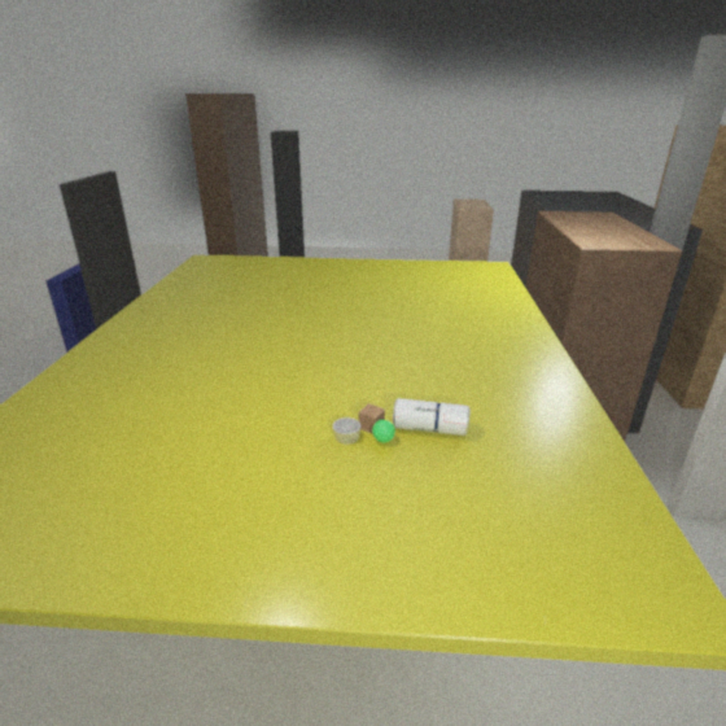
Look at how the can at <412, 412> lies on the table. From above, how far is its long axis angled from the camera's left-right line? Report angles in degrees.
11 deg

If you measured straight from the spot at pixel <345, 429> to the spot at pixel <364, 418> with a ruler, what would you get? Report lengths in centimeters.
4.2 cm

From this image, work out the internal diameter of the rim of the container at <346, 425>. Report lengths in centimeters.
4.5 cm

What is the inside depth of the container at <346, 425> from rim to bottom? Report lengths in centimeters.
1.8 cm

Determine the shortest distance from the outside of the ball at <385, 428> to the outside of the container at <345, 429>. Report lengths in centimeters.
2.2 cm

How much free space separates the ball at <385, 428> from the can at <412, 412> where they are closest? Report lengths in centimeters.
0.9 cm

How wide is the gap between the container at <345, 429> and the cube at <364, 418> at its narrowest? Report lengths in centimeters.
0.8 cm

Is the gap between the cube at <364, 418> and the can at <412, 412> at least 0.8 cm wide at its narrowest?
yep

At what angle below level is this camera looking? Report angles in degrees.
28 deg

